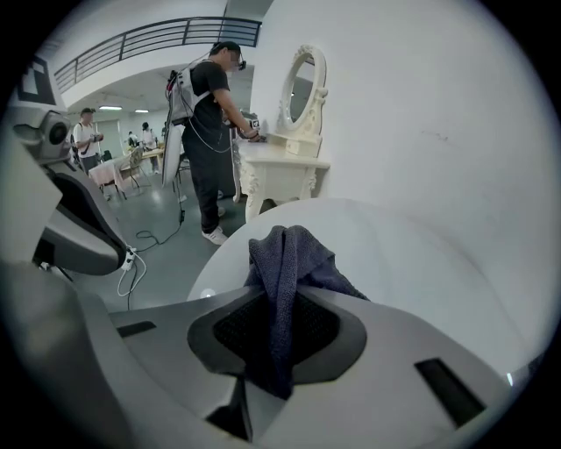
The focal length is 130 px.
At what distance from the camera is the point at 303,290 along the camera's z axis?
9.0 centimetres

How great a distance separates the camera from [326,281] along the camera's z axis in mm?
107

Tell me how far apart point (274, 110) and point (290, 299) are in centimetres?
169.6

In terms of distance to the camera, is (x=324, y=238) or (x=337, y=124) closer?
(x=324, y=238)

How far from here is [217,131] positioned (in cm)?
80.3

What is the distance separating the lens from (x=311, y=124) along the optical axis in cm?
69.3

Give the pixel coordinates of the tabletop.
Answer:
(412, 263)

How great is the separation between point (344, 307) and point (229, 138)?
1627 millimetres

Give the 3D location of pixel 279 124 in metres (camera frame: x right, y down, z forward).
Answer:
(-0.008, -0.898, 1.067)

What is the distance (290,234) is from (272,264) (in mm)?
31

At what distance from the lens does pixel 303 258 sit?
112mm

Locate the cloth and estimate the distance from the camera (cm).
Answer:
[290, 254], 10.7 cm

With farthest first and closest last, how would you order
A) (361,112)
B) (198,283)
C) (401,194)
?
1. (361,112)
2. (401,194)
3. (198,283)

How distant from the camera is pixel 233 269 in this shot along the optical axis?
0.426ft

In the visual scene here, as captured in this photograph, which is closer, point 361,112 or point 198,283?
point 198,283

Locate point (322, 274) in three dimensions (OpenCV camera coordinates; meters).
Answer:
(0.037, 0.046, 0.111)

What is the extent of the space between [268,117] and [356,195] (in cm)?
151.3

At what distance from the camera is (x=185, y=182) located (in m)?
1.989

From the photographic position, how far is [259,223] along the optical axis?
0.195 metres
